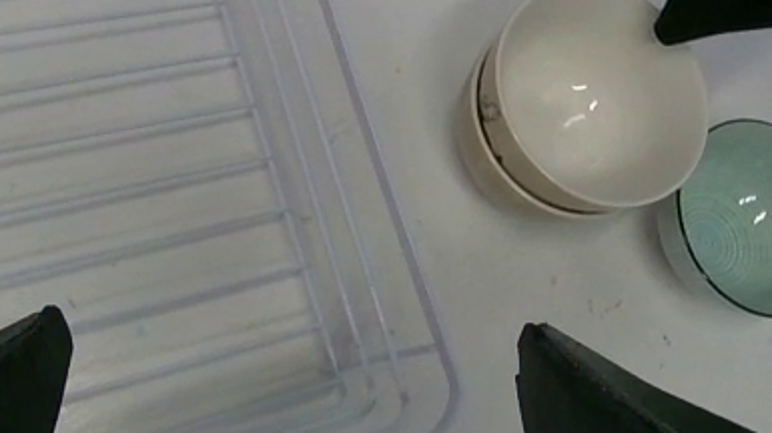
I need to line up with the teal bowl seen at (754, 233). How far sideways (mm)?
right 260 millimetres
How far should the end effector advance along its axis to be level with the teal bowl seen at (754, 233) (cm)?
about 22.1 centimetres
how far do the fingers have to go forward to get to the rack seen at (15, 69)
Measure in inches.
about 9.6 inches
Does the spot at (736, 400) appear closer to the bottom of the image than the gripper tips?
yes
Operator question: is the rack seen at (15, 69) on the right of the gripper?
no
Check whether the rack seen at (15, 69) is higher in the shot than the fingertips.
yes
